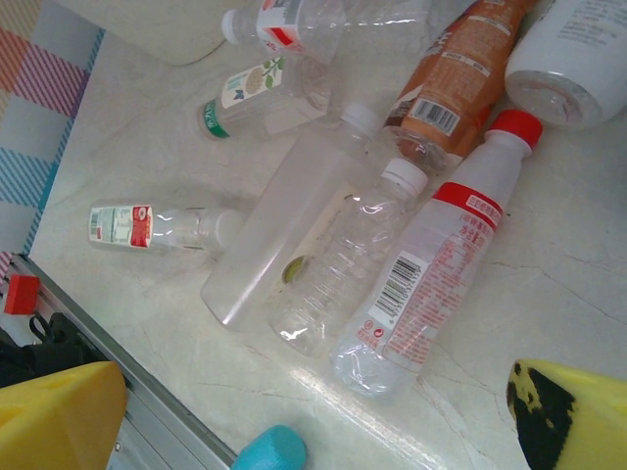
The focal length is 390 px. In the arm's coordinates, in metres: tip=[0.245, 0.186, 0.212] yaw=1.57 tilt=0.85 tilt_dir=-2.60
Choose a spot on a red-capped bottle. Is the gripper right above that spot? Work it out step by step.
Red-capped bottle: pixel (442, 264)
Spot straight below the gripper: (464, 347)
Offset right in the image ≈ 0.002 m
Offset up in the image ≈ 0.049 m
Image right, in the arm's axes = (cos(yaw), sin(yaw)) = (cos(1.57), sin(1.57)) = (0.001, 1.000)
Image up, in the arm's axes = (-sin(yaw), cos(yaw)) = (-1.000, 0.001)
Move = offset right · image right + offset up · image up = 0.002 · (0.001, 1.000) + 0.049 · (-1.000, 0.001) = (-0.049, 0.002) m
Goal = tip + move = (0.245, 0.186) + (-0.049, 0.002) = (0.196, 0.188) m
Length of the move = √((-0.049)² + 0.002²) = 0.049 m
Lined up (within 0.02 m)? 0.049 ≥ 0.02, so no
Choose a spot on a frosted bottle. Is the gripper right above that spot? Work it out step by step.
Frosted bottle: pixel (294, 214)
Spot straight below the gripper: (464, 347)
Offset right in the image ≈ -0.103 m
Offset up in the image ≈ 0.097 m
Image right, in the arm's axes = (cos(yaw), sin(yaw)) = (cos(1.57), sin(1.57)) = (0.001, 1.000)
Image up, in the arm's axes = (-sin(yaw), cos(yaw)) = (-1.000, 0.001)
Move = offset right · image right + offset up · image up = -0.103 · (0.001, 1.000) + 0.097 · (-1.000, 0.001) = (-0.097, -0.103) m
Goal = tip + move = (0.245, 0.186) + (-0.097, -0.103) = (0.148, 0.083) m
Length of the move = √((-0.097)² + (-0.103)²) = 0.141 m
Lined up (within 0.02 m)? 0.141 ≥ 0.02, so no
